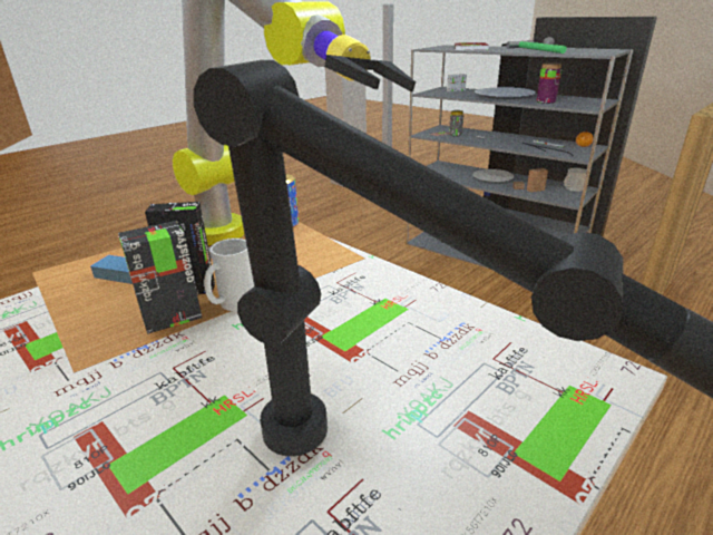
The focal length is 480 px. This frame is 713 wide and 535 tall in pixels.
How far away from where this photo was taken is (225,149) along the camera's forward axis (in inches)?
42.03

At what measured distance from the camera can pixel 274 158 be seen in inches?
17.10

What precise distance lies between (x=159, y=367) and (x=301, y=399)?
11.51 inches

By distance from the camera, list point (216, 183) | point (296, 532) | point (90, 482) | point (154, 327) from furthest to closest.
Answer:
point (216, 183) → point (154, 327) → point (90, 482) → point (296, 532)

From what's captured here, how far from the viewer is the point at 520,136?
7.205 feet

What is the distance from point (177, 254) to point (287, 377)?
34.9 centimetres

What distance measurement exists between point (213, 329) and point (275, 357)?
32.9cm

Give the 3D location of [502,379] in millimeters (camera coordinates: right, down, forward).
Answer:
(213, 162, 694)

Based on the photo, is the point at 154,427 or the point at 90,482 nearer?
the point at 90,482

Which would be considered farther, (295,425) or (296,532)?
(295,425)

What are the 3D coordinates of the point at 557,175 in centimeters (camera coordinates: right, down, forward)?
(95.3, -43.5, 226.6)

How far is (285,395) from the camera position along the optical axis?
555 mm

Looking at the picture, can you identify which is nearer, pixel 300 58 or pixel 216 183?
pixel 300 58

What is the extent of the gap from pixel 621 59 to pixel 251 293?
2.039 meters

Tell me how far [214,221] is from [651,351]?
37.08 inches

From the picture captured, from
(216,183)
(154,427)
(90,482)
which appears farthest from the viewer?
(216,183)

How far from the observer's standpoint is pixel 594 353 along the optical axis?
29.14 inches

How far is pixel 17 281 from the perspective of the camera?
226.4cm

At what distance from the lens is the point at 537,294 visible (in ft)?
1.216

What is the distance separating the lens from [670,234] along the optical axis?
69.74 inches

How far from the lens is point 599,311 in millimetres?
354

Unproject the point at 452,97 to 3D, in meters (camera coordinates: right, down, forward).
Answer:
(0.417, -0.735, 2.069)

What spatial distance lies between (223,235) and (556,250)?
33.97 inches
